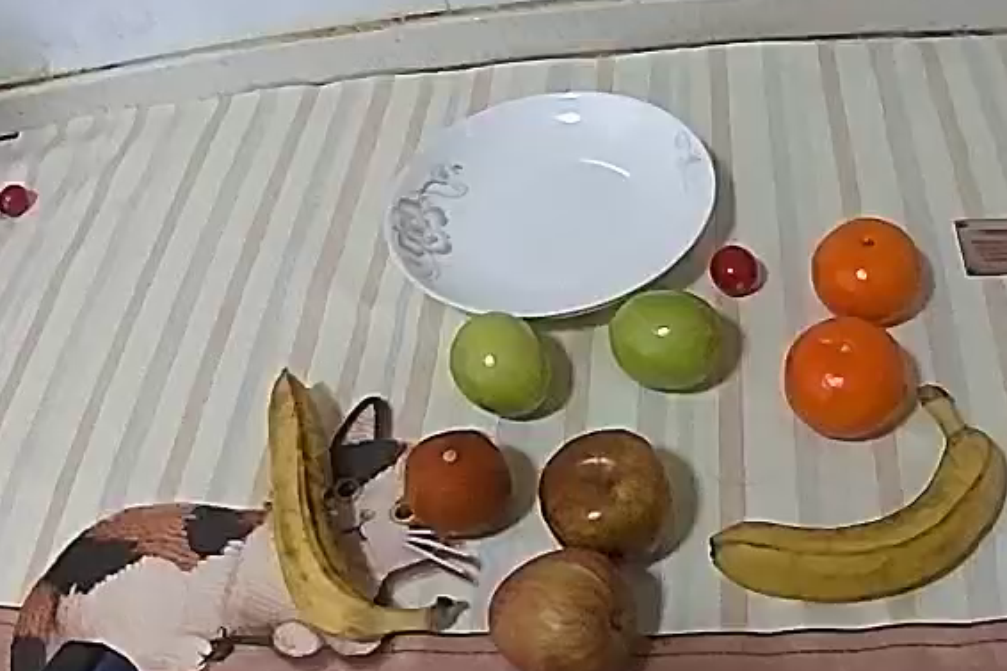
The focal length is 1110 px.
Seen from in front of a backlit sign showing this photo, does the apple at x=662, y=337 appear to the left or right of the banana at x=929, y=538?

Left.

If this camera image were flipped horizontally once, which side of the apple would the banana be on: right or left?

Left.

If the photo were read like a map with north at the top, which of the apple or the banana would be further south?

The banana.

